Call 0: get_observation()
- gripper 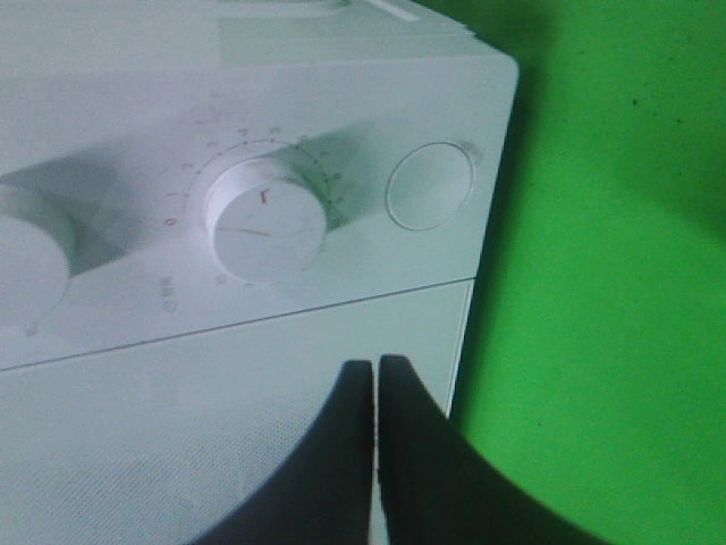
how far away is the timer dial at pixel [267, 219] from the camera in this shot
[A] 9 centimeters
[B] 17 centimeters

B

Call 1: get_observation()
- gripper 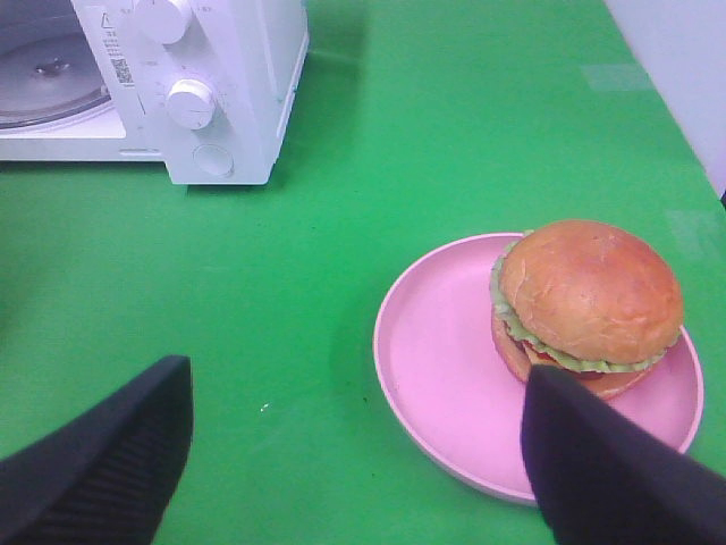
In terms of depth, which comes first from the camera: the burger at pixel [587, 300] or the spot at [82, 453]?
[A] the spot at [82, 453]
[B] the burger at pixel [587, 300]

A

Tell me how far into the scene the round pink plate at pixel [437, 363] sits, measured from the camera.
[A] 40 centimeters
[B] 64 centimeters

A

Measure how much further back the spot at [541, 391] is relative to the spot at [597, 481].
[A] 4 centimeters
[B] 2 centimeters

B

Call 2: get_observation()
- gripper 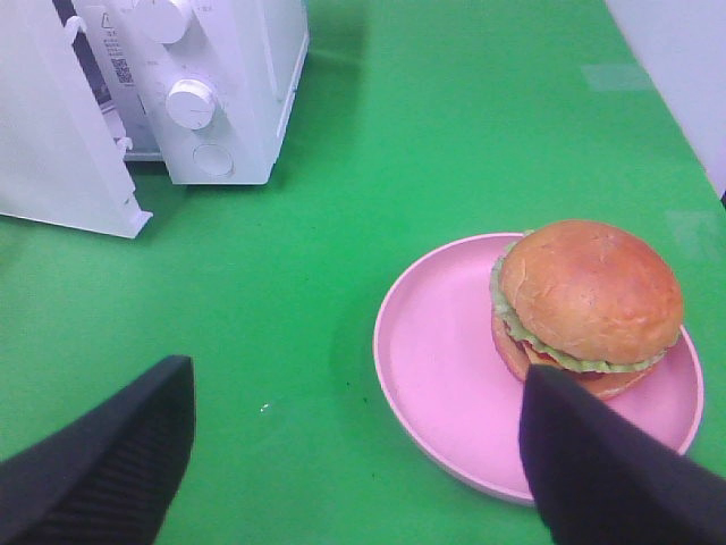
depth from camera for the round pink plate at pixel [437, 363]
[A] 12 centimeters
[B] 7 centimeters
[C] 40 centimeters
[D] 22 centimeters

C

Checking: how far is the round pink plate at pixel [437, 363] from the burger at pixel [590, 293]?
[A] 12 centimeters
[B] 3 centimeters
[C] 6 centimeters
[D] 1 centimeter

A

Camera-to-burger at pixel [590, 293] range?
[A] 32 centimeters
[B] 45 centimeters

A

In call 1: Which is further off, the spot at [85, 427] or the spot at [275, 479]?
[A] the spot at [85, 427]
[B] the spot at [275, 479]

B

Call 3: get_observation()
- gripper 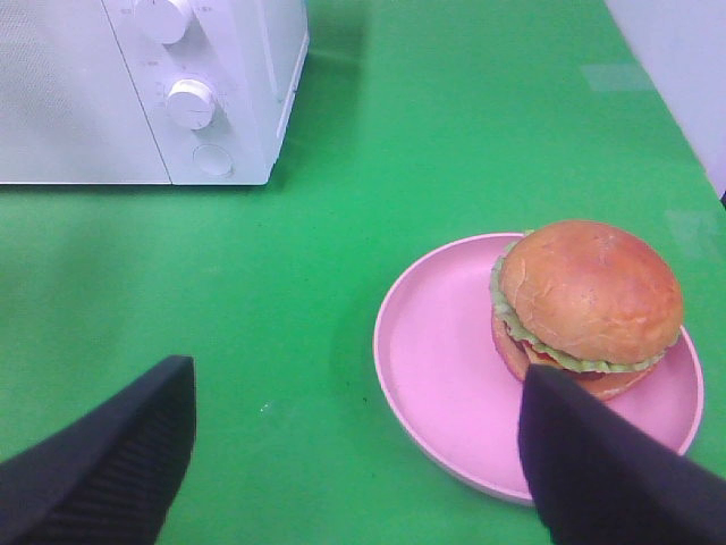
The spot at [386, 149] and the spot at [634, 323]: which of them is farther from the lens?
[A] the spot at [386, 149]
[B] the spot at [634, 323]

A

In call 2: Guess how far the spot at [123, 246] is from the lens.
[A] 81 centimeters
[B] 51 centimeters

B

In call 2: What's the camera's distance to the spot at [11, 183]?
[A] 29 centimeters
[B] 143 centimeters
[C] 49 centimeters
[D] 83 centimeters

C

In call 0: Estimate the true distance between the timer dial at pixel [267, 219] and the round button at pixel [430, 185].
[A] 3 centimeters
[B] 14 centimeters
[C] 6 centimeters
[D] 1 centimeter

C

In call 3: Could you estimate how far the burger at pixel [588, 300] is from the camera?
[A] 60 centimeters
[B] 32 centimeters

B

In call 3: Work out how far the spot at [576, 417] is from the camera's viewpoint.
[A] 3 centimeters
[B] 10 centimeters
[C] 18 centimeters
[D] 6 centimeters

B

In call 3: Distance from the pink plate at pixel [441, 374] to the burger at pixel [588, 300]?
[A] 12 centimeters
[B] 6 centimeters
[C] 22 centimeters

A

